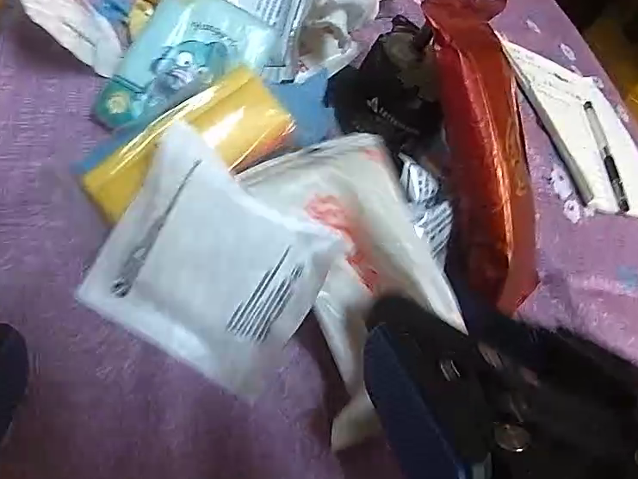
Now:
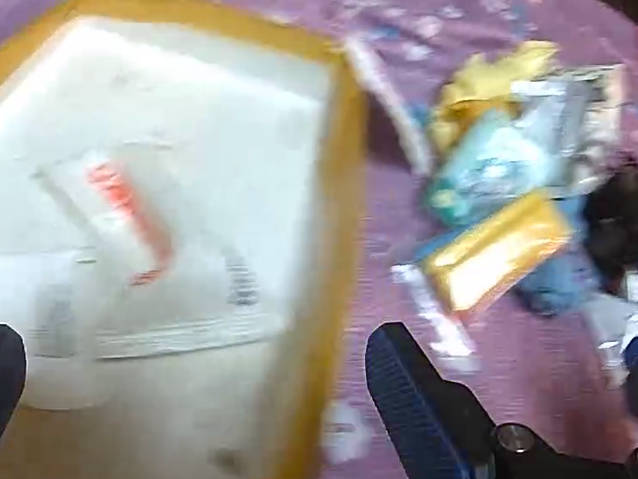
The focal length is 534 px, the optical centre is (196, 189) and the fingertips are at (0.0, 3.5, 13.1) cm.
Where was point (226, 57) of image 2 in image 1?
out of view
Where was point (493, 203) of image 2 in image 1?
[178, 96]
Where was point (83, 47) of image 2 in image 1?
out of view
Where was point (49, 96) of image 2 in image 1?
out of view
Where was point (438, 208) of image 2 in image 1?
[112, 111]
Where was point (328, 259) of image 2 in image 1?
out of view
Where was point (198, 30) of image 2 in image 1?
out of view
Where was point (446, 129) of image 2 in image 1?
[140, 18]
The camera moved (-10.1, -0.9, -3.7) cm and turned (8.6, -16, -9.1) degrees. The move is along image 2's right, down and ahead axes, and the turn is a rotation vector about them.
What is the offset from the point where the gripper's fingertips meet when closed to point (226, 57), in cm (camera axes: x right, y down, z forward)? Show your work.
In image 1: out of view, so can't triangulate
Depth by eye ~ 32.5 cm
Right of the camera ~ 1.8 cm
Down from the camera ~ -8.2 cm
Offset = (right, down, depth) - fingertips = (1.8, -8.2, 32.5) - (0.0, 3.5, 13.1) = (1.8, -11.7, 19.4) cm
Would closing now pinch that exact spot? no
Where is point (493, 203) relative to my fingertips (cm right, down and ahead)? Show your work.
In image 1: (178, 96)
Lens distortion: too large to triangulate
Depth by eye ~ 25.5 cm
Right of the camera ~ 16.0 cm
Down from the camera ~ 0.8 cm
Offset = (right, down, depth) - fingertips = (16.0, 0.8, 25.5) - (0.0, 3.5, 13.1) = (16.0, -2.7, 12.4) cm
Would closing now pinch that exact spot? no
